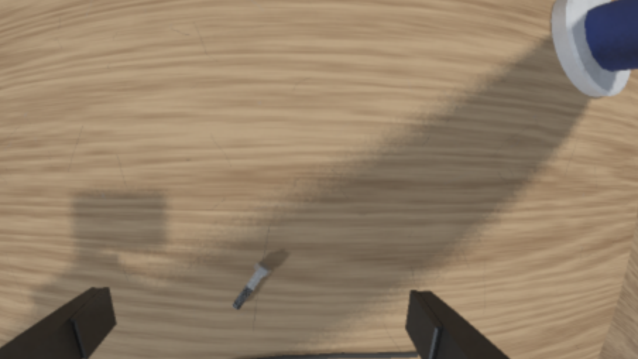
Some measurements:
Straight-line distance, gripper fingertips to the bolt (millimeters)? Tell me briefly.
122 mm away.
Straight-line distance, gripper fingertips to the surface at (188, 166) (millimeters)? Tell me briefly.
134 mm away.
